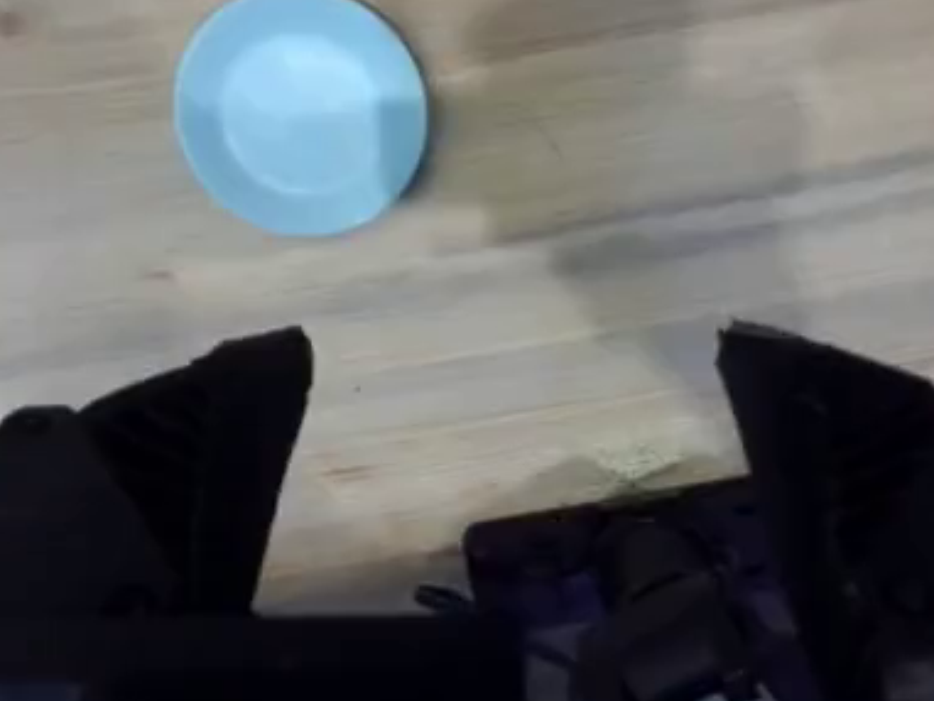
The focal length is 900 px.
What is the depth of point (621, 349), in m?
0.466
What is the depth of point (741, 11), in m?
0.416
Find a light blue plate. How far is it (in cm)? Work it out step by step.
Pixel: (297, 77)
Endpoints: (175, 110), (427, 110)
Size in the image = 427 - 175 = 252 px
True size ≈ 11.5 cm
Distance = focal length · true size / size in the image = 900 · 11.5 / 252 = 41.1 cm
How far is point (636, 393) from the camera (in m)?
0.474
